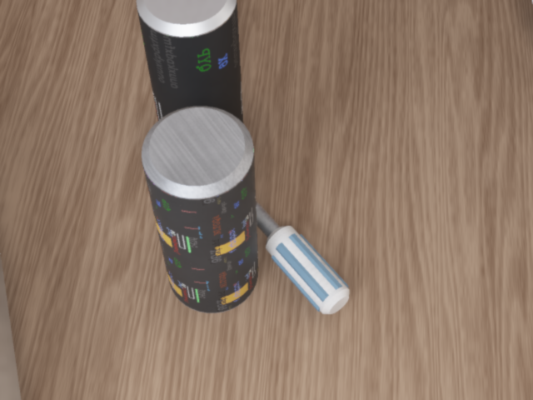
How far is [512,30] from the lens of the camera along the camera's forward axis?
0.638 m

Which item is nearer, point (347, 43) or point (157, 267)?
point (157, 267)

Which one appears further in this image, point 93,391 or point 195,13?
point 93,391

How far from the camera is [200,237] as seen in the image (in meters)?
0.447

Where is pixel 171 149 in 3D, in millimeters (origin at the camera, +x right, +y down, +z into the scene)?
(-44, -24, 425)

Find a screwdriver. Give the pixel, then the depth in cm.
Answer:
[303,265], 52.0 cm

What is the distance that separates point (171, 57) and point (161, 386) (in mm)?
180

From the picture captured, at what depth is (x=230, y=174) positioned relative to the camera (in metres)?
0.417

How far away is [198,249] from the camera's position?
45.7cm

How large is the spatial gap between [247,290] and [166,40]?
0.148 metres

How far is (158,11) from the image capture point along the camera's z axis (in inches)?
18.52

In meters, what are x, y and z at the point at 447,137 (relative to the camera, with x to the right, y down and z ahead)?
(0.118, -0.041, 0.591)

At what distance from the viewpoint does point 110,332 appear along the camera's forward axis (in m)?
0.522

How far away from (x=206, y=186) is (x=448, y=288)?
7.43 inches

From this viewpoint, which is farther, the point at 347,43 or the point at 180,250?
the point at 347,43

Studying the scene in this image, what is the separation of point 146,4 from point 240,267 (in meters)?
0.147

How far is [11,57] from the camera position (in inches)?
24.80

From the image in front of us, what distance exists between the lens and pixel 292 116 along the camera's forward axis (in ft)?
1.972
